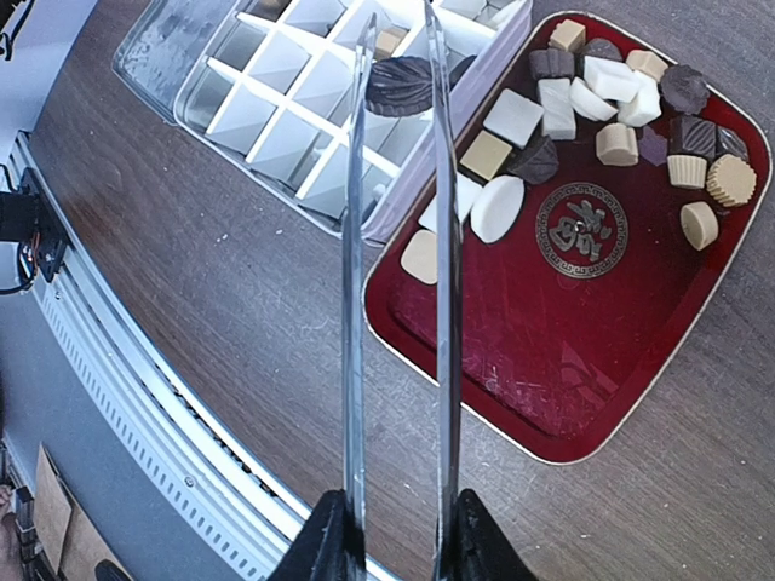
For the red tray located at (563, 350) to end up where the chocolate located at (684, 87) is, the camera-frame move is 2.6 inches right, 5.8 inches up and 2.0 inches back.
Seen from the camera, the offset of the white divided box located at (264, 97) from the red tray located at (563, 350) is 7.0 inches left, 6.1 inches up and 0.5 inches forward.
